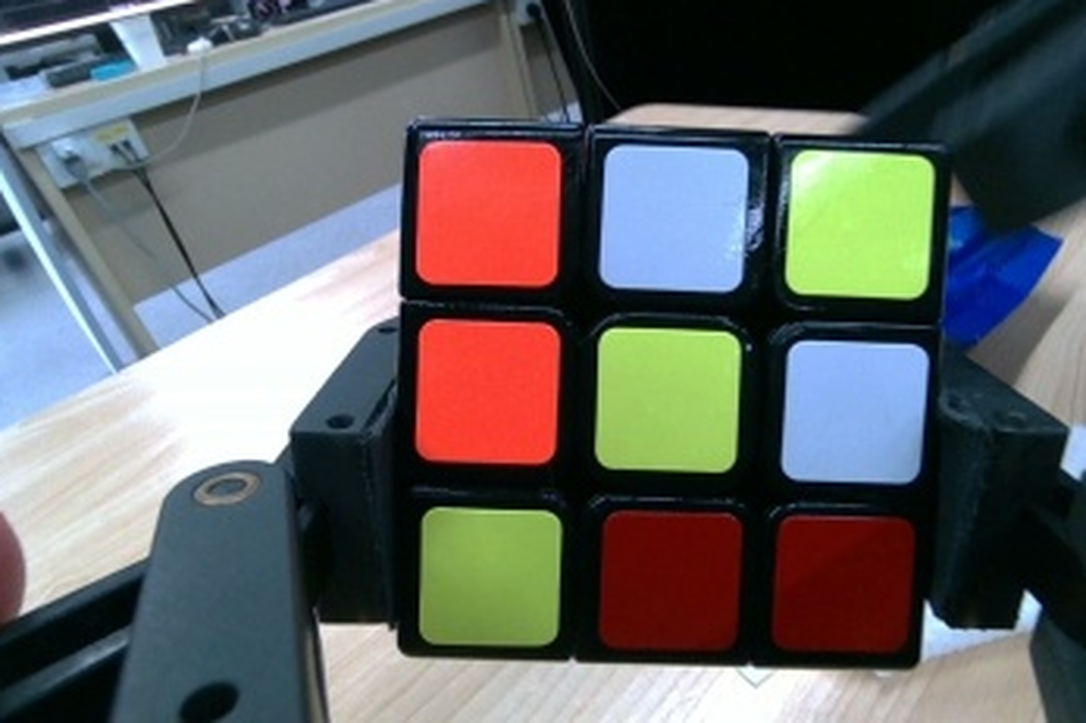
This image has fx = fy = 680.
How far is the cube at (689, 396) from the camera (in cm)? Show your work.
True span ≈ 6.1 cm
Edges: (397, 386), (932, 406)
Apparent span = √((932 - 397)² + (406 - 386)²) = 535 px
Distance from the camera = focal length · true span / apparent span = 680 · 6.1 / 535 = 7.8 cm
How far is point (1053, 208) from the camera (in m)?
0.11
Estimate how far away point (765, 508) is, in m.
0.08
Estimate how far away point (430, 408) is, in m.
0.08
